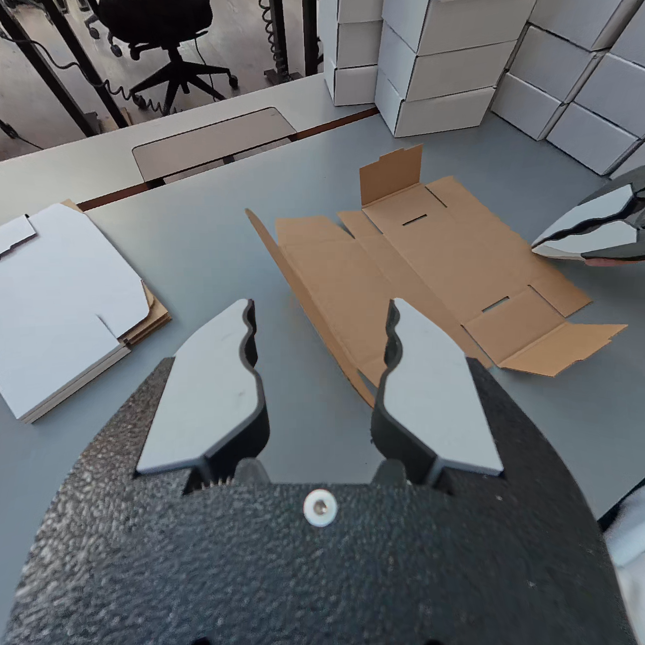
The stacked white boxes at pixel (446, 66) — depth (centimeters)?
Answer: 37.0 cm
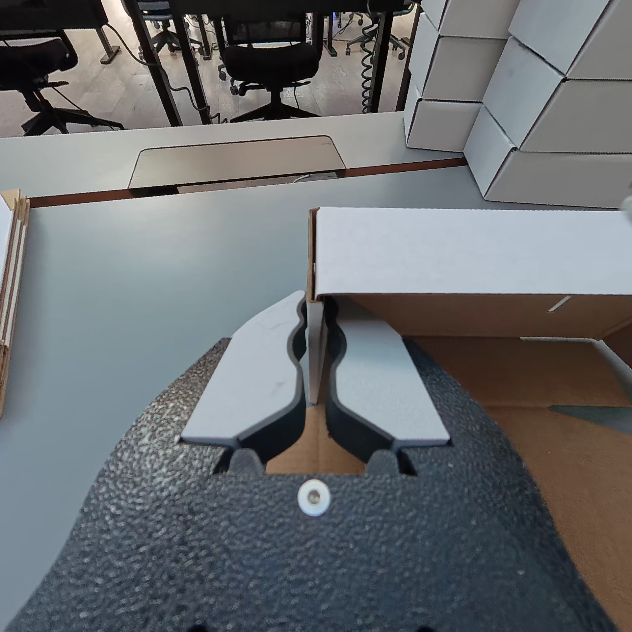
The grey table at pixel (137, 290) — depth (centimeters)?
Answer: 21.8 cm
